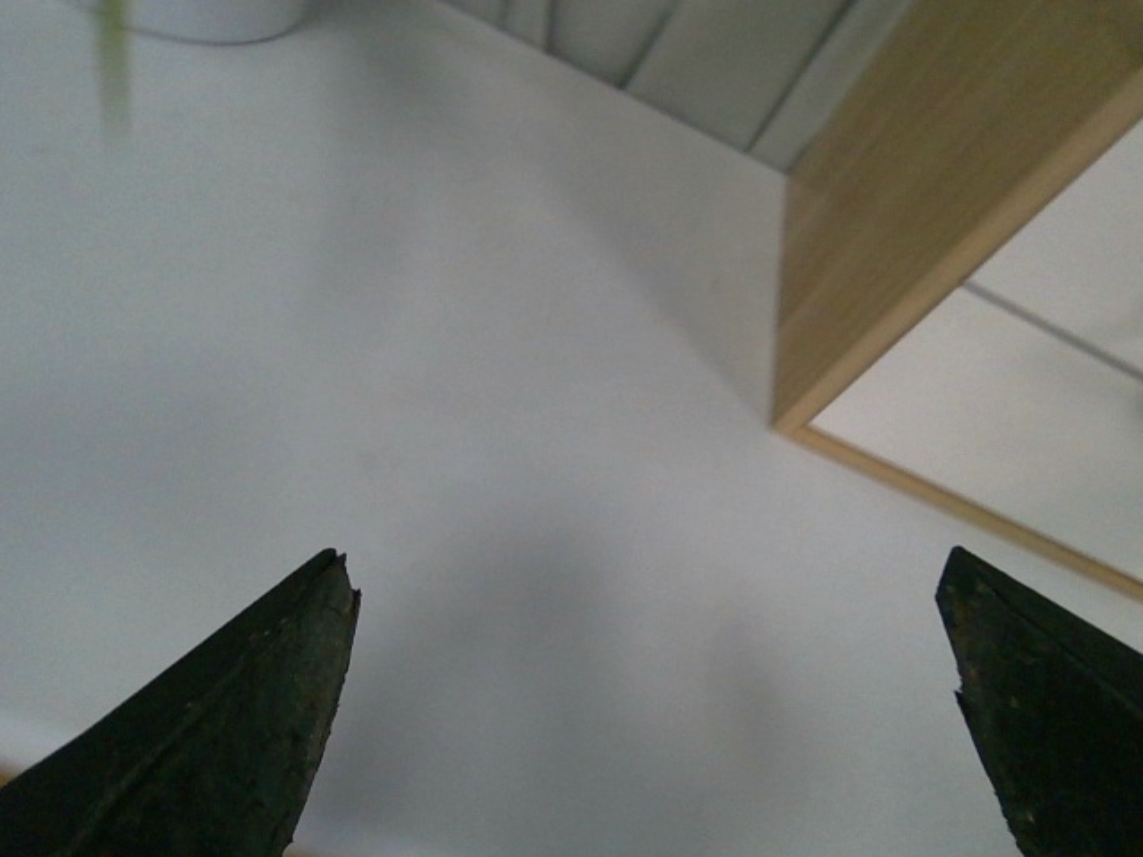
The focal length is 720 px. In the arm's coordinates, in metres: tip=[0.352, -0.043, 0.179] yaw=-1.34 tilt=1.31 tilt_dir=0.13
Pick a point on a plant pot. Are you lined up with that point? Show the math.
Plant pot: at (224, 25)
Where the gripper would land if it went straight down: (409, 841)
Offset right in the image ≈ -0.173 m
Offset up in the image ≈ 0.363 m
Image right, in the arm's axes = (cos(yaw), sin(yaw)) = (cos(-1.34), sin(-1.34)) = (0.229, -0.973)
Image up, in the arm's axes = (-sin(yaw), cos(yaw)) = (0.973, 0.229)
Move = offset right × image right + offset up × image up = -0.173 × (0.229, -0.973) + 0.363 × (0.973, 0.229) = (0.314, 0.251) m
Target = tip + move = (0.352, -0.043) + (0.314, 0.251) = (0.666, 0.208) m
Distance to move = √(0.314² + 0.251²) = 0.402 m
Lined up (within 0.02 m)? 0.402 ≥ 0.02, so no
